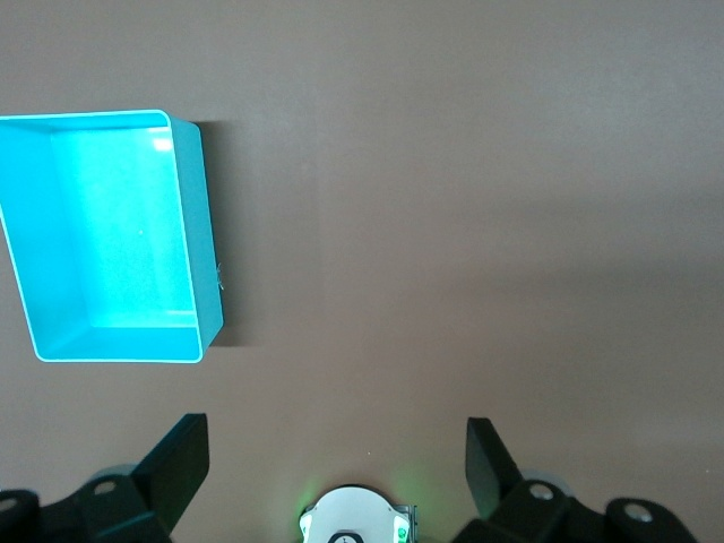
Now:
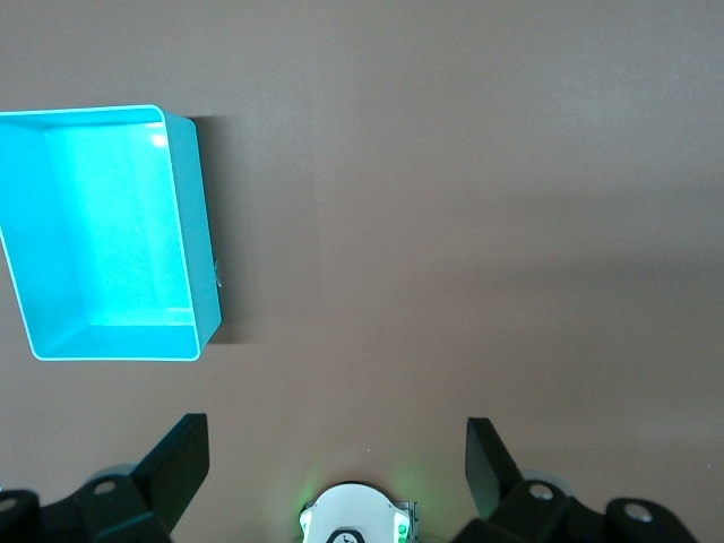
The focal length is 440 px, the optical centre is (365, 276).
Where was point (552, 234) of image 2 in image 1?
[552, 239]
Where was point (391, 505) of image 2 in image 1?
[391, 508]
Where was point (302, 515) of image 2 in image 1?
[302, 518]
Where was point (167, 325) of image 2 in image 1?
[170, 327]
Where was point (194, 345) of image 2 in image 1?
[196, 347]
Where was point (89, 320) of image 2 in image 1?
[92, 322]
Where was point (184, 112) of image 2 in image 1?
[189, 117]
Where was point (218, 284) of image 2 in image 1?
[221, 287]
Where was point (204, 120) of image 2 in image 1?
[208, 125]
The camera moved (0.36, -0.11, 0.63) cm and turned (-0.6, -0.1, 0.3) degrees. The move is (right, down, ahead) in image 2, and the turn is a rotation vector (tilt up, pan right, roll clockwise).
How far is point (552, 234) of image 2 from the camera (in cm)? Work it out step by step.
Match in image 1: (552, 239)
Lens distortion: small
Without the rotation = (552, 239) rotated by (0.6, 0.1, -0.3) degrees = (553, 233)
Shift in x = 553 − 552 = 1 px, too small to triangulate
Depth ≈ 60.6 cm
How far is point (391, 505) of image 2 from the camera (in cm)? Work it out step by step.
Match in image 1: (391, 508)
Lens distortion: small
Without the rotation = (391, 508) rotated by (0.6, 0.1, -0.3) degrees = (393, 502)
Shift in y = 502 − 505 = -3 px, too small to triangulate
Depth ≈ 74.8 cm
